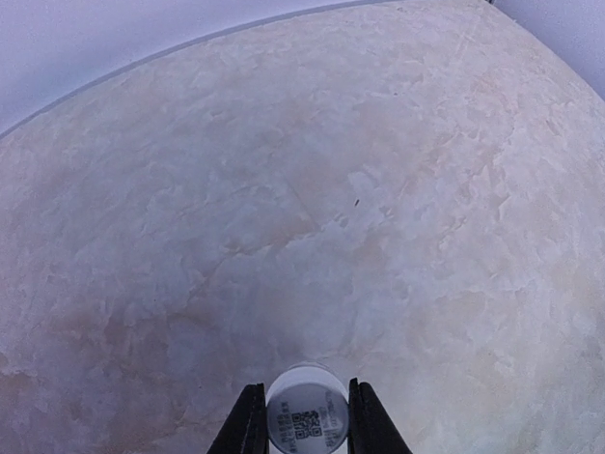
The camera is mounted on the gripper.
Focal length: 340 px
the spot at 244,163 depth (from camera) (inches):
8.3
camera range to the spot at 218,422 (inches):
5.6
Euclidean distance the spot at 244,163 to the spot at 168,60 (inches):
5.7
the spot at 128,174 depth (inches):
8.0
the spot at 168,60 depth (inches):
10.4
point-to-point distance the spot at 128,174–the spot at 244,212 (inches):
3.4
